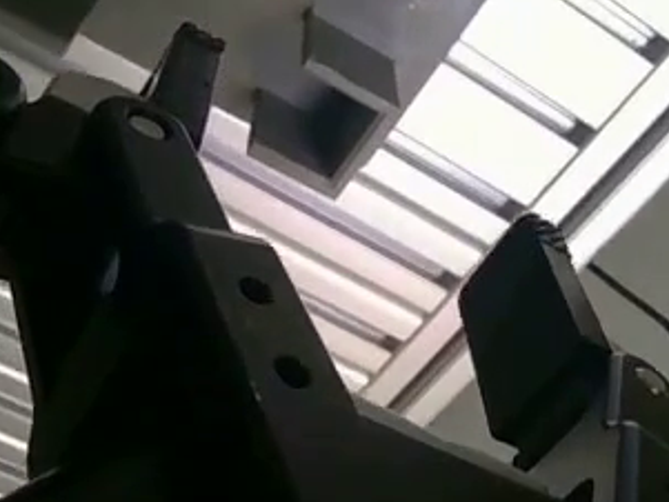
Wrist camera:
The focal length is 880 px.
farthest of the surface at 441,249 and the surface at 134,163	the surface at 441,249
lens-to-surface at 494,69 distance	11.9 inches
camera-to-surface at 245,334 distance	3.1 inches
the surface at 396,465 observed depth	3.0 inches
